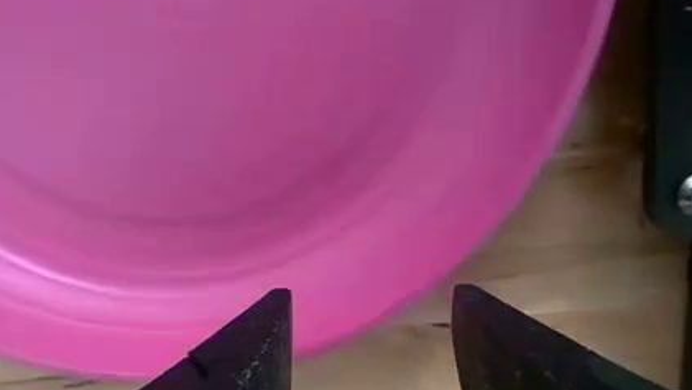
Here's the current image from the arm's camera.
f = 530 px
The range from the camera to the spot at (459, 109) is 128 millimetres.
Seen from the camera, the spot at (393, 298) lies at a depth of 125 millimetres.
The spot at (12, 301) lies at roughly 128 millimetres from the camera.
